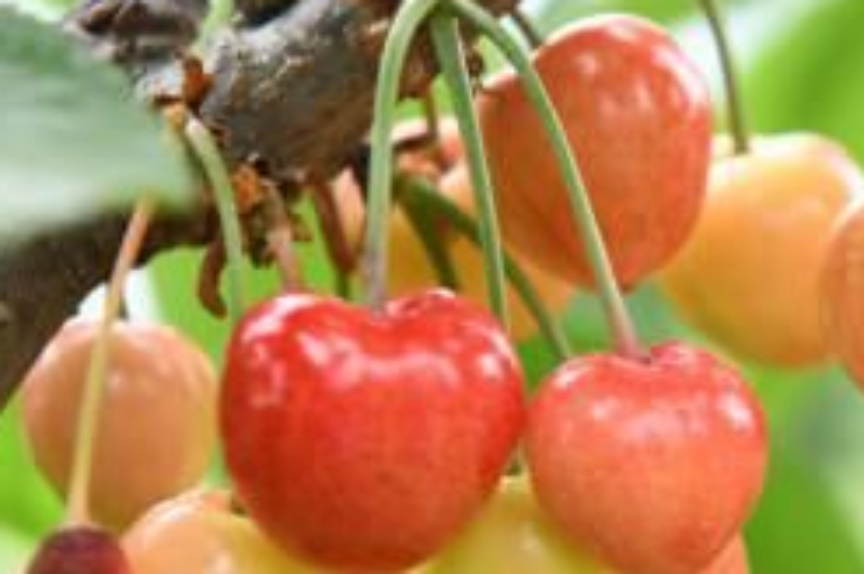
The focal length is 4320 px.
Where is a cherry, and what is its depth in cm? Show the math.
Pixel: (369, 425)
Edge pixels: (225, 453), (522, 393)
Apparent size = √((522 − 225)² + (453 − 393)²) = 303 px
True size ≈ 2.2 cm
Distance = focal length × true size / apparent size = 4320 × 2.2 / 303 = 31.4 cm
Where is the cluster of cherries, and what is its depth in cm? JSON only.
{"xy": [547, 481], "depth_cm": 31.7}
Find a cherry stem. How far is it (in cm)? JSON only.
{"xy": [564, 166], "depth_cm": 32.1}
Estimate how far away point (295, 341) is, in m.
0.307
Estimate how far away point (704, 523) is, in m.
0.319
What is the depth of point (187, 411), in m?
0.345
